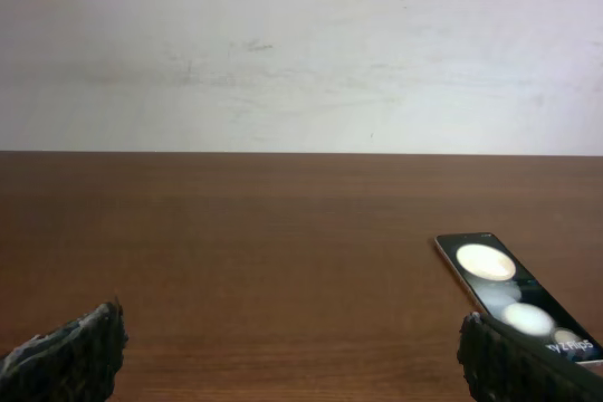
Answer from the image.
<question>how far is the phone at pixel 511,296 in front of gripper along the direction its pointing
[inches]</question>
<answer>7.6</answer>
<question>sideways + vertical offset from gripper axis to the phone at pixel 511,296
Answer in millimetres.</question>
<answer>right 198 and down 155</answer>
